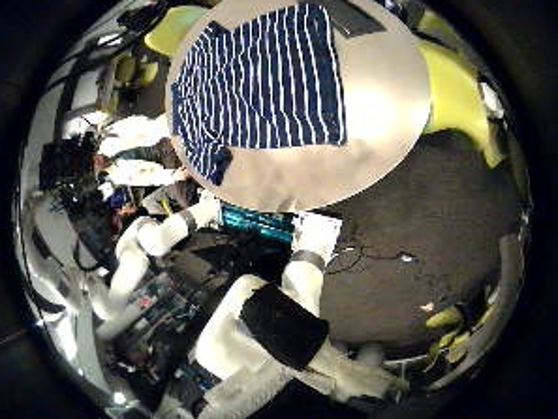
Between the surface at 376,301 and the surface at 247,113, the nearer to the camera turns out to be the surface at 247,113.
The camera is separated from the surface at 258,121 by 315 millimetres.
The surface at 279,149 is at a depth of 339 millimetres.
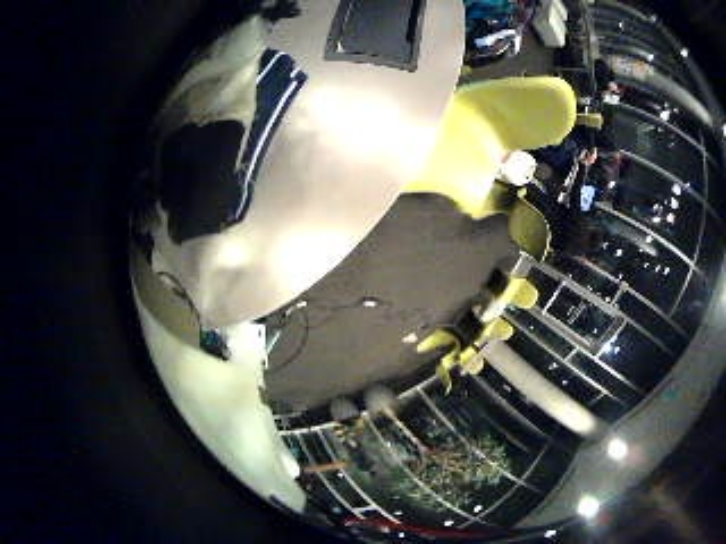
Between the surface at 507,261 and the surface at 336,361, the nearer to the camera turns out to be the surface at 336,361.
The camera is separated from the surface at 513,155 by 1246 millimetres.
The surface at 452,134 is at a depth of 603 millimetres.
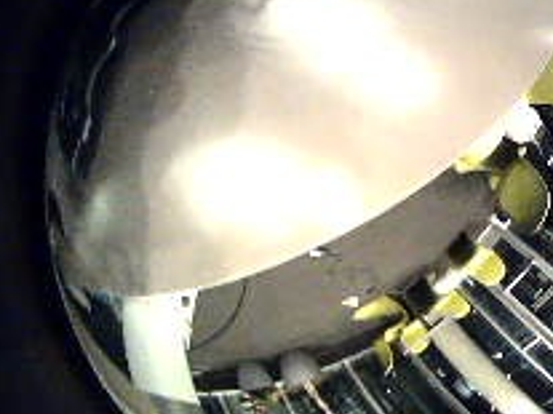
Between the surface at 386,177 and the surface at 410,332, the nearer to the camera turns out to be the surface at 386,177.
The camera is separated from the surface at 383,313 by 2100 millimetres.
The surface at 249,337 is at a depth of 1989 millimetres.
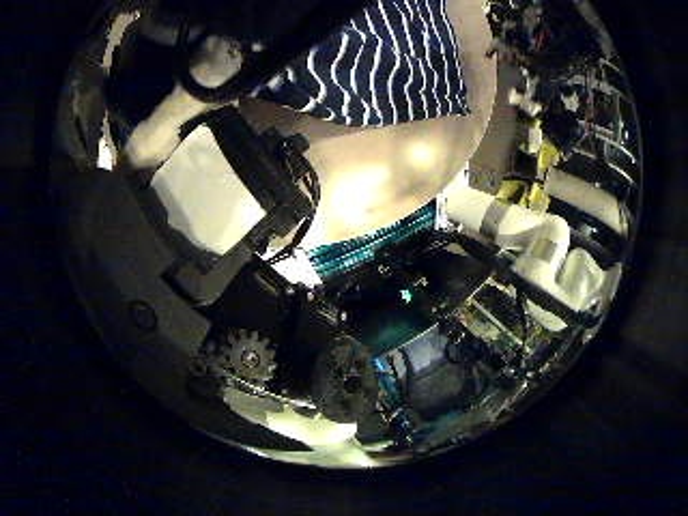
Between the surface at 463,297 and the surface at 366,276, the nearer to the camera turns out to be the surface at 463,297.
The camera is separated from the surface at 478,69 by 253 millimetres.
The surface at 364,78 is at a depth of 187 millimetres.
